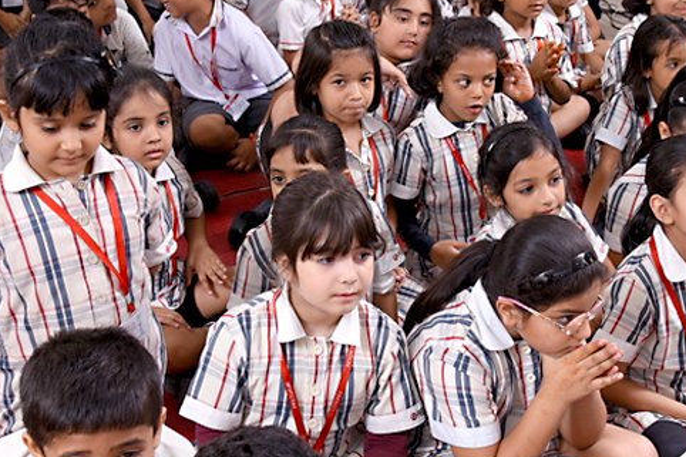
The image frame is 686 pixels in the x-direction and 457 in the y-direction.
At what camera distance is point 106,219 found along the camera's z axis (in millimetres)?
2039

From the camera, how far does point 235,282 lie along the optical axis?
2424 mm

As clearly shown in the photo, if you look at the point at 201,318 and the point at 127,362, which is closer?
the point at 127,362

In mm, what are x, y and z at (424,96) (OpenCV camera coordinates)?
(195, -317, 2836)

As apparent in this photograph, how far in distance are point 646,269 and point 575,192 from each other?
52.2 inches

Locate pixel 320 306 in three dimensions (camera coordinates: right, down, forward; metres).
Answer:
(-0.03, 0.12, 1.81)

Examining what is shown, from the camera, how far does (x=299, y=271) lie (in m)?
1.81

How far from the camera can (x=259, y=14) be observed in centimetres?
433

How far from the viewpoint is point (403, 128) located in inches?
122

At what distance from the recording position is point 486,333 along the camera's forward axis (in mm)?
1841

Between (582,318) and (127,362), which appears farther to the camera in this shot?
(582,318)

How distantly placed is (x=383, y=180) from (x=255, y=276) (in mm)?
507

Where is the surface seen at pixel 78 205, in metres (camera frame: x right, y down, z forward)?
(-0.45, -0.04, 2.01)

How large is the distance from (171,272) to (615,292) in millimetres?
1000

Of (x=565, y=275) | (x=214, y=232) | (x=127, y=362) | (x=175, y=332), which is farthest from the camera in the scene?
(x=214, y=232)

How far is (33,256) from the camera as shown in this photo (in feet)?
6.49

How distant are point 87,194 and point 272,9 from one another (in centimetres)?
241

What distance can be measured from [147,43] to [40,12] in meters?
0.93

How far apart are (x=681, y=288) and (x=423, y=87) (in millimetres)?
892

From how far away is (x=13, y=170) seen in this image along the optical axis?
1962 millimetres

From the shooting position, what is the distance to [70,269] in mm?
2003

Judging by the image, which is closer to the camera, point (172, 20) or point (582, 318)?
point (582, 318)

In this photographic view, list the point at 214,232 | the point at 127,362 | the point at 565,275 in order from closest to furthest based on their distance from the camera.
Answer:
1. the point at 127,362
2. the point at 565,275
3. the point at 214,232
